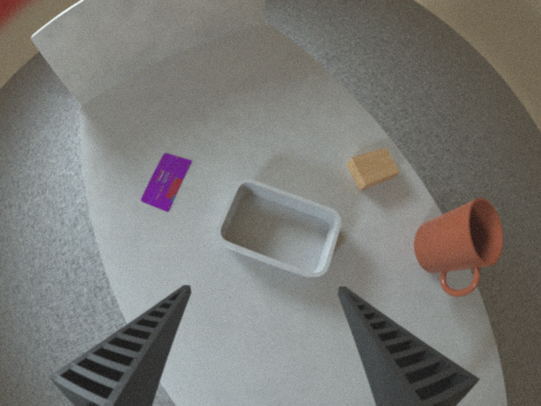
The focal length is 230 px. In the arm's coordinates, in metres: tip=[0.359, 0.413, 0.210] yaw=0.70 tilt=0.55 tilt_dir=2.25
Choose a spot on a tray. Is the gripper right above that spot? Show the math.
Tray: pixel (279, 228)
Spot straight below the gripper: (262, 283)
Gap right in the picture ~ 0.021 m
Gap up in the picture ~ 0.071 m
Picture right, in the arm's axes = (cos(yaw), sin(yaw)) = (cos(0.70), sin(0.70)) = (0.765, 0.644)
Picture up, in the arm's axes = (-sin(yaw), cos(yaw)) = (-0.644, 0.765)
Move = gap right * picture right + gap up * picture up = 0.021 * (0.765, 0.644) + 0.071 * (-0.644, 0.765) = (-0.030, 0.068) m
Goal = tip + move = (0.359, 0.413) + (-0.030, 0.068) = (0.329, 0.481) m
Distance to move = sqrt((-0.030)**2 + 0.068**2) = 0.074 m
Lined up (within 0.02 m)? 0.074 >= 0.02, so no
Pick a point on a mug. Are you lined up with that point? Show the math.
Mug: pixel (454, 243)
Spot straight below the gripper: (262, 283)
Gap right in the picture ~ 0.230 m
Gap up in the picture ~ 0.031 m
Picture right, in the arm's axes = (cos(yaw), sin(yaw)) = (cos(0.70), sin(0.70)) = (0.765, 0.644)
Picture up, in the arm's axes = (-sin(yaw), cos(yaw)) = (-0.644, 0.765)
Move = gap right * picture right + gap up * picture up = 0.230 * (0.765, 0.644) + 0.031 * (-0.644, 0.765) = (0.156, 0.172) m
Goal = tip + move = (0.359, 0.413) + (0.156, 0.172) = (0.515, 0.585) m
Distance to move = sqrt(0.156**2 + 0.172**2) = 0.232 m
Lined up (within 0.02 m)? 0.232 >= 0.02, so no
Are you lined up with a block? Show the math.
Block: pixel (372, 168)
Spot straight below the gripper: (262, 283)
Gap right in the picture ~ 0.157 m
Gap up in the picture ~ 0.155 m
Picture right, in the arm's axes = (cos(yaw), sin(yaw)) = (cos(0.70), sin(0.70)) = (0.765, 0.644)
Picture up, in the arm's axes = (-sin(yaw), cos(yaw)) = (-0.644, 0.765)
Move = gap right * picture right + gap up * picture up = 0.157 * (0.765, 0.644) + 0.155 * (-0.644, 0.765) = (0.020, 0.220) m
Goal = tip + move = (0.359, 0.413) + (0.020, 0.220) = (0.379, 0.633) m
Distance to move = sqrt(0.020**2 + 0.220**2) = 0.221 m
Lined up (within 0.02 m)? 0.221 >= 0.02, so no
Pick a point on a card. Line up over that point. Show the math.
Card: pixel (166, 181)
Spot straight below the gripper: (262, 283)
Gap right in the picture ~ -0.146 m
Gap up in the picture ~ 0.139 m
Picture right, in the arm's axes = (cos(yaw), sin(yaw)) = (cos(0.70), sin(0.70)) = (0.765, 0.644)
Picture up, in the arm's axes = (-sin(yaw), cos(yaw)) = (-0.644, 0.765)
Move = gap right * picture right + gap up * picture up = -0.146 * (0.765, 0.644) + 0.139 * (-0.644, 0.765) = (-0.201, 0.012) m
Goal = tip + move = (0.359, 0.413) + (-0.201, 0.012) = (0.158, 0.425) m
Distance to move = sqrt((-0.201)**2 + 0.012**2) = 0.201 m
Lined up already (within 0.02 m)? 0.201 >= 0.02, so no
